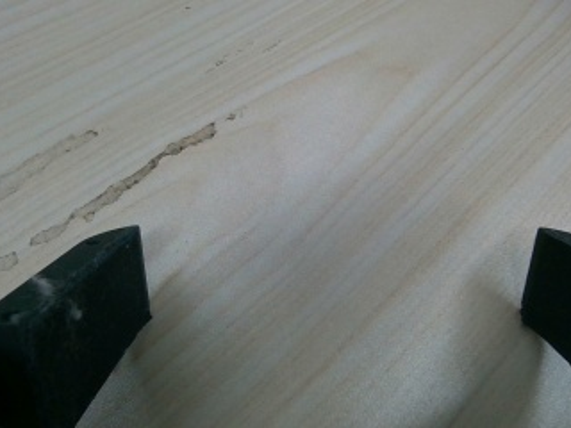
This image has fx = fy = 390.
<question>whats closer to the camera the point at (334, 368) or the point at (18, 384)</question>
<answer>The point at (18, 384)</answer>
<question>In this image, which is closer: the point at (216, 150) or the point at (63, 280)?</question>
<answer>The point at (63, 280)</answer>
<question>Can you tell me whether the point at (441, 54) or the point at (248, 202) is closer to the camera?</question>
<answer>The point at (248, 202)</answer>
<question>So how far away from us is the point at (562, 375) in this picture? A rough figure will do. Spell it out.</question>
<answer>Nine centimetres</answer>
<question>Find the real distance, not the image one, between the point at (562, 375) and the point at (63, 280). A rough figure will do. Spell it out.</question>
<answer>Eleven centimetres</answer>
